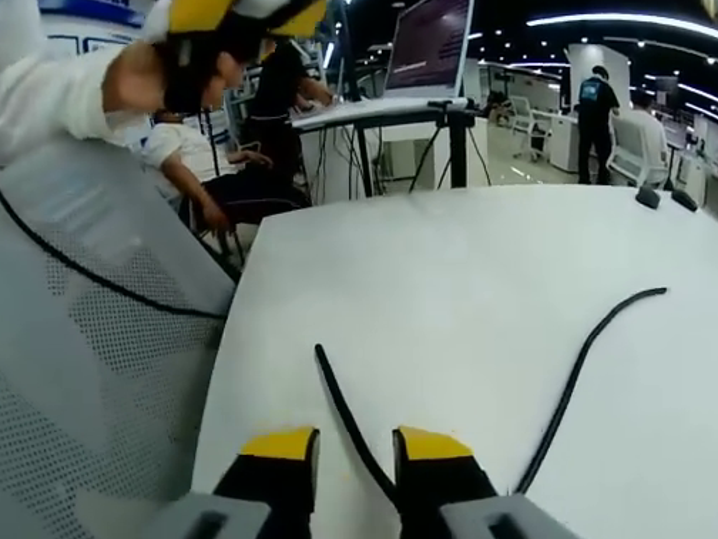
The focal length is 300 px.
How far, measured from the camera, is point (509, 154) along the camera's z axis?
370.9 cm

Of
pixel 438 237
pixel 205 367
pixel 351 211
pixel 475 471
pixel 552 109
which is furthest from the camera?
pixel 552 109

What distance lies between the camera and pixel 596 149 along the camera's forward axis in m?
2.228

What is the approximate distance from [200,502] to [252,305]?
0.769 ft

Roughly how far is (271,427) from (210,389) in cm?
6.4

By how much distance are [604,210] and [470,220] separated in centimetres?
28.0

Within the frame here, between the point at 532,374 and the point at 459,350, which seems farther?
the point at 459,350

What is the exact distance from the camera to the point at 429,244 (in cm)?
32.9

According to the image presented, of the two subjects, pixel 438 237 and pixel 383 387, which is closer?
pixel 383 387

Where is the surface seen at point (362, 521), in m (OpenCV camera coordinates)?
(0.002, 0.124, 0.111)

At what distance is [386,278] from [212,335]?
0.173m

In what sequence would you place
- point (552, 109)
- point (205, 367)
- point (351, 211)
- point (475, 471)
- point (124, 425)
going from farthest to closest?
point (552, 109) → point (351, 211) → point (205, 367) → point (124, 425) → point (475, 471)

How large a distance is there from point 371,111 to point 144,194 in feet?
0.977

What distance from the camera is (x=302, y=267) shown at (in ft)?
1.049

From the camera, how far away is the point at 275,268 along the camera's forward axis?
1.065 feet

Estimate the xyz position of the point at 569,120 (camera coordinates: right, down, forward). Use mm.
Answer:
(2459, -1838, 2594)

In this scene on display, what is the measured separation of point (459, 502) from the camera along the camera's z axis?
5.8 cm

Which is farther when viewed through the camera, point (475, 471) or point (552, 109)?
point (552, 109)

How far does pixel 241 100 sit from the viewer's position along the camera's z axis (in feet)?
12.465

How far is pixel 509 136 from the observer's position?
403.9cm

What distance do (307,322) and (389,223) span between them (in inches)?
7.58

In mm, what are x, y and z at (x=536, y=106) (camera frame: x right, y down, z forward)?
(3092, -2971, 4067)

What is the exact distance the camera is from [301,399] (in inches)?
7.13
